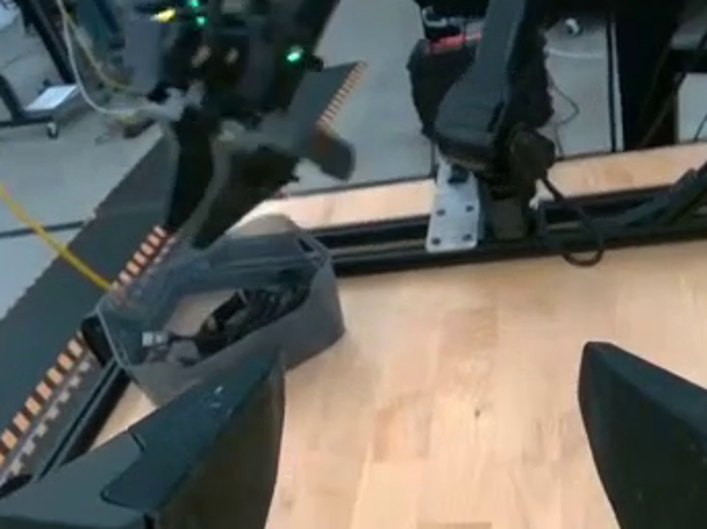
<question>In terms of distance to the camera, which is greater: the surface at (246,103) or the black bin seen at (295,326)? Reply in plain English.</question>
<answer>Comparing the black bin seen at (295,326) and the surface at (246,103), the more distant object is the black bin seen at (295,326).</answer>
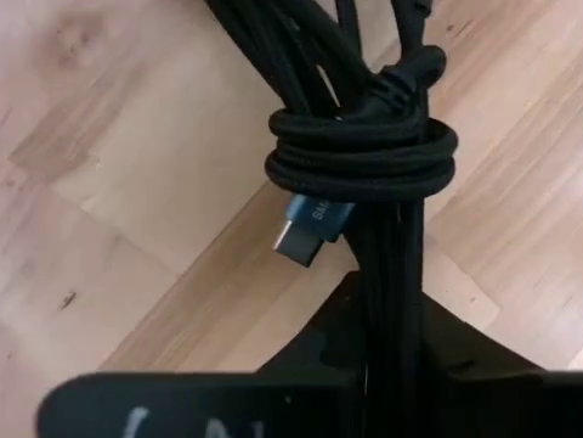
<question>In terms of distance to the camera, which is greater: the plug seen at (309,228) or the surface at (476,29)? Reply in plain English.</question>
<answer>Comparing the surface at (476,29) and the plug seen at (309,228), the more distant object is the surface at (476,29).</answer>
